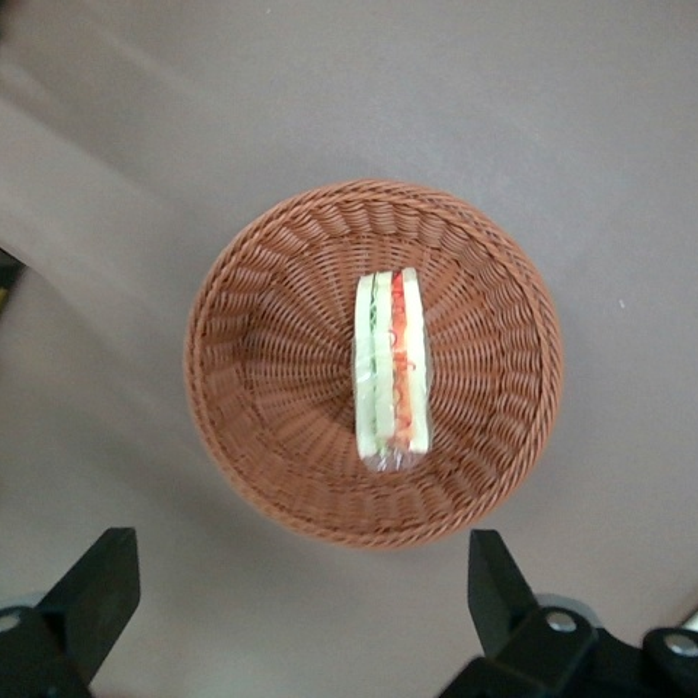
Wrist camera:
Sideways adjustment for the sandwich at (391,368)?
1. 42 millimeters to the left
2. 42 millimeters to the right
2
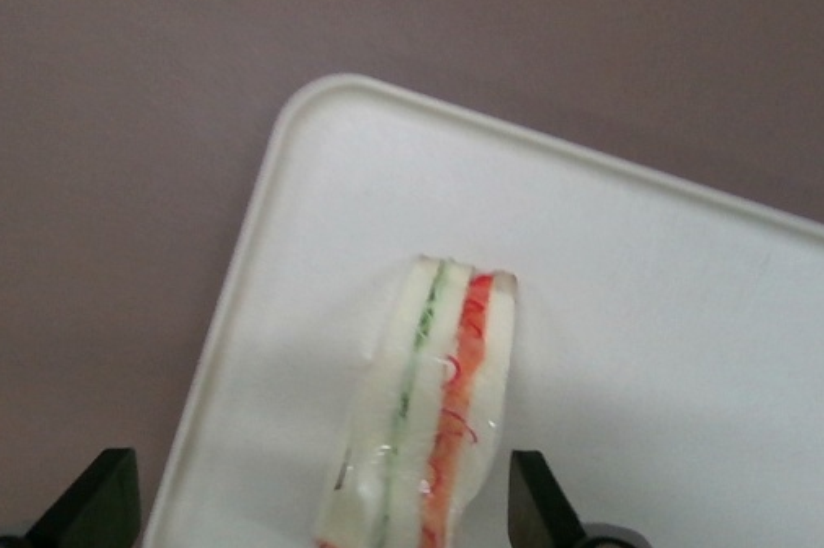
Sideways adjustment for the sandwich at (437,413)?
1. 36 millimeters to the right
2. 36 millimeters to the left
1
